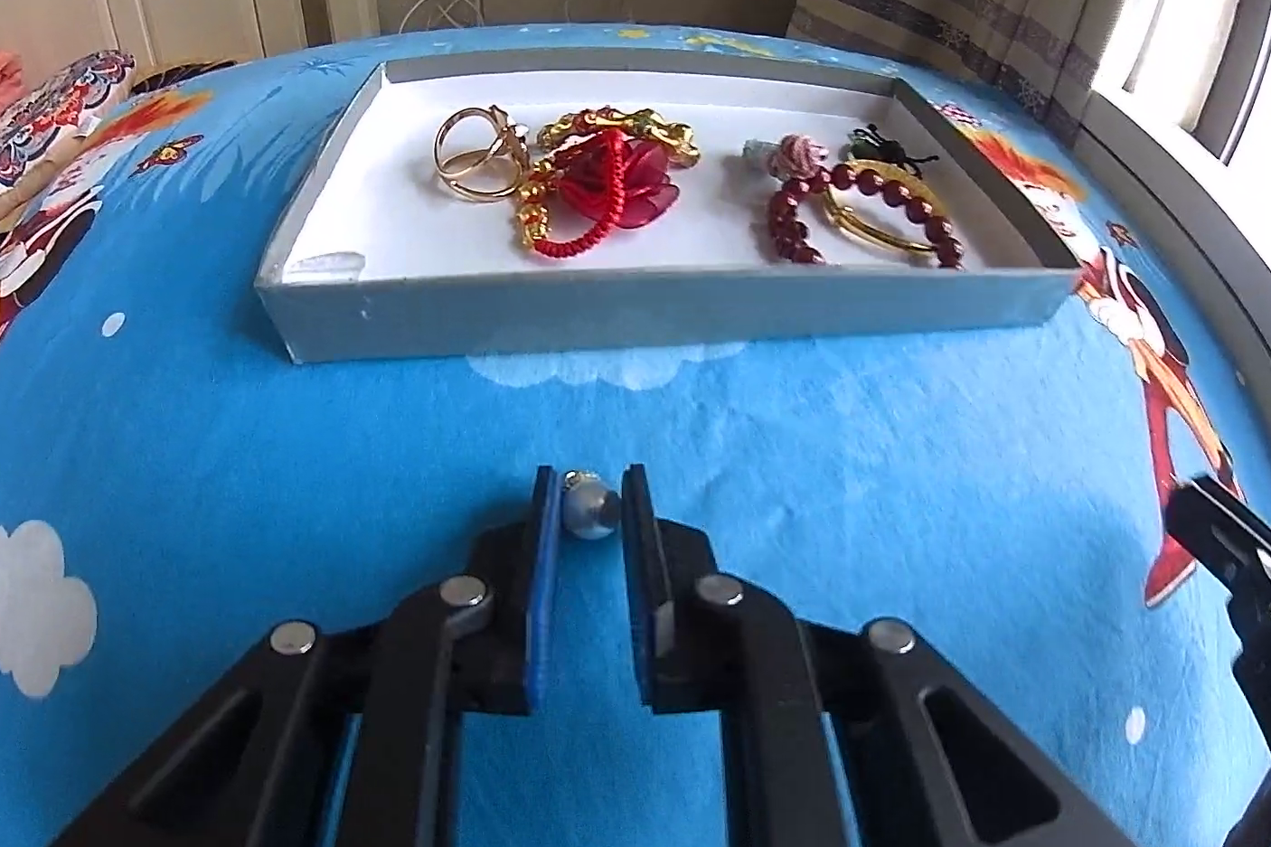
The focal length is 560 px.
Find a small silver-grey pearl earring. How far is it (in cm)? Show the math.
Location: (591, 517)
Opposite edges: (590, 473), (590, 541)
Span in the image = 541 - 473 = 68 px
Physical span ~ 1.6 cm
Distance = focal length * physical span / span in the image = 560 * 1.6 / 68 = 13.2 cm
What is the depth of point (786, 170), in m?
0.20
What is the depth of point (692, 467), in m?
0.14
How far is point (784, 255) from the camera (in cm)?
19.0
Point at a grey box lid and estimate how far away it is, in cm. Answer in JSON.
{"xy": [684, 323], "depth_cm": 15.9}
